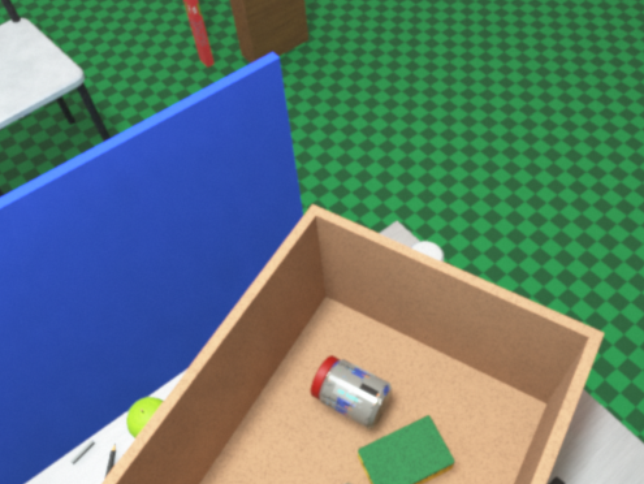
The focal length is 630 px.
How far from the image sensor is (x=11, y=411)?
131.3 cm

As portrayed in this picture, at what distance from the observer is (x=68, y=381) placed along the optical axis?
136.9 cm

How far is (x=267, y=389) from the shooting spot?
0.935 m

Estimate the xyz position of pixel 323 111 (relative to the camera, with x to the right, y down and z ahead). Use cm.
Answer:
(0.7, -51.2, 248.2)

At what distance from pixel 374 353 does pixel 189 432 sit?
31.1cm

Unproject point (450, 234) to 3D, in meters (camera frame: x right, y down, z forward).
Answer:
(0.435, -0.025, 2.106)

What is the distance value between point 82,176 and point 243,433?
0.491 m

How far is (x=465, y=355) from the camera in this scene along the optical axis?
3.000 ft

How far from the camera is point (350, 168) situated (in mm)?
2304

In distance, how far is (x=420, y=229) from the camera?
212.7cm

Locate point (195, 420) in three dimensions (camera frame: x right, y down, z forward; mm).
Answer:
(-152, 217, 771)

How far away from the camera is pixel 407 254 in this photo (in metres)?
0.796

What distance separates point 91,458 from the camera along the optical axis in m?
0.900

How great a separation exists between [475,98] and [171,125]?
166.8 centimetres

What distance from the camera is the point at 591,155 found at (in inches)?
89.17
